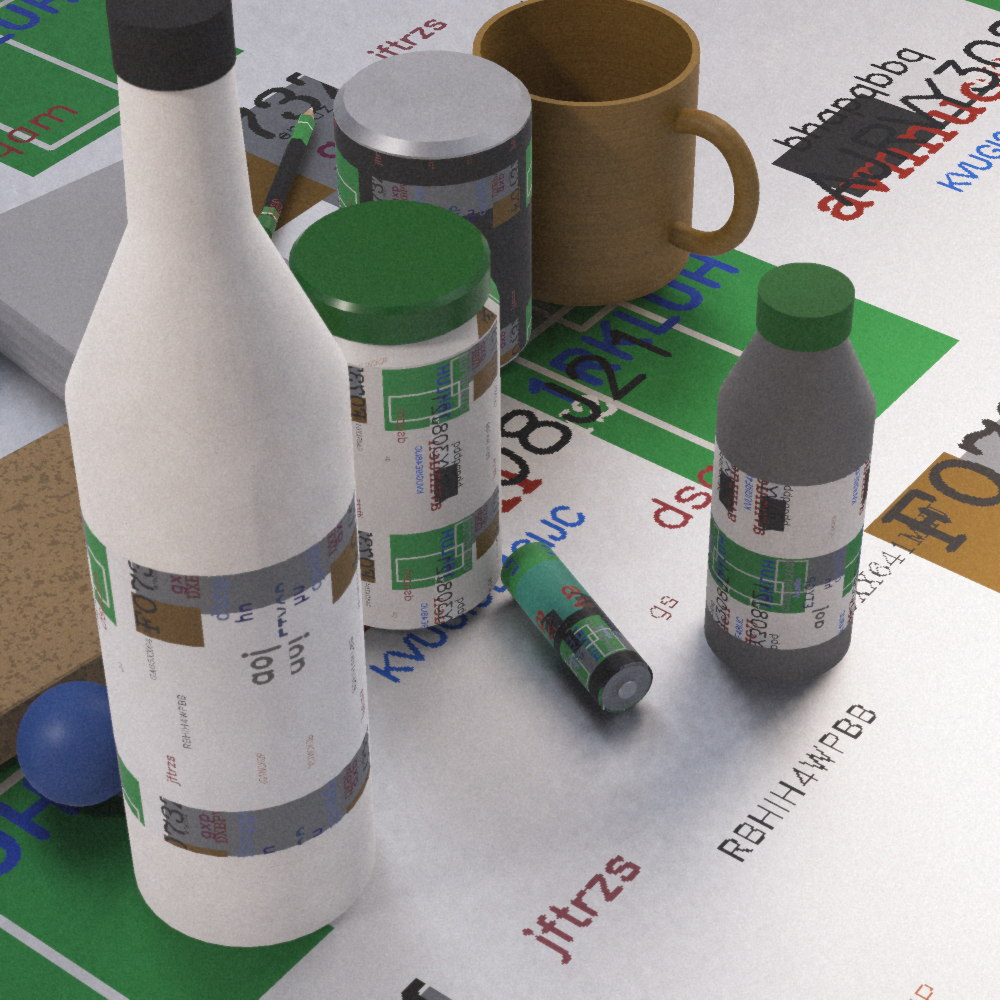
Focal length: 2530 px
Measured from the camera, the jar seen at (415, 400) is eighty-one centimetres away.
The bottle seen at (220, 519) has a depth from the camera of sixty-six centimetres.
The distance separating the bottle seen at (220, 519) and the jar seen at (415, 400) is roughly sixteen centimetres.
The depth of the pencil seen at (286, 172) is one hundred nine centimetres.
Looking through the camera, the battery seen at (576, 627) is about eighty-five centimetres away.
